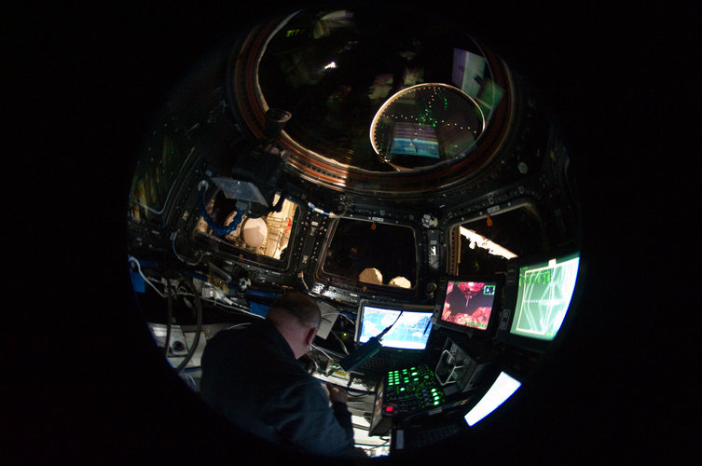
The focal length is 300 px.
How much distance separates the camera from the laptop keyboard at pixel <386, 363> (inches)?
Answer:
Roughly 52.9 inches from the viewpoint.
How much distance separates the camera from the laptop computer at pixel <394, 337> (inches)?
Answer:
Roughly 51.5 inches from the viewpoint.
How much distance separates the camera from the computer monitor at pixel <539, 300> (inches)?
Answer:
Roughly 36.6 inches from the viewpoint.
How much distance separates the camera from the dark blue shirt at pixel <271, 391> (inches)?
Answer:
Roughly 33.2 inches from the viewpoint.
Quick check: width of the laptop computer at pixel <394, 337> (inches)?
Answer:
Just about 14.3 inches.
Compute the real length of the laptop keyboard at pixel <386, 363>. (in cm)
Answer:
Looks like 28.4 centimetres.
